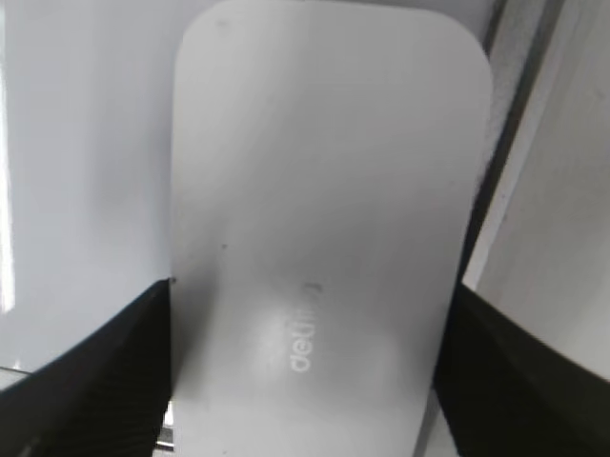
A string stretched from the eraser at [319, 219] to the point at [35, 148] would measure 3.7 in.
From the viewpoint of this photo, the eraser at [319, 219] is 3.7 in away.
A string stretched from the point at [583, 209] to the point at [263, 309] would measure 4.0 in.
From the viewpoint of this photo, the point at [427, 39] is 3.4 in away.
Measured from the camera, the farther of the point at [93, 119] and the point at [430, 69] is the point at [93, 119].
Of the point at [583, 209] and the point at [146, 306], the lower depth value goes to the point at [146, 306].
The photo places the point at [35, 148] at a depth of 5.4 in.
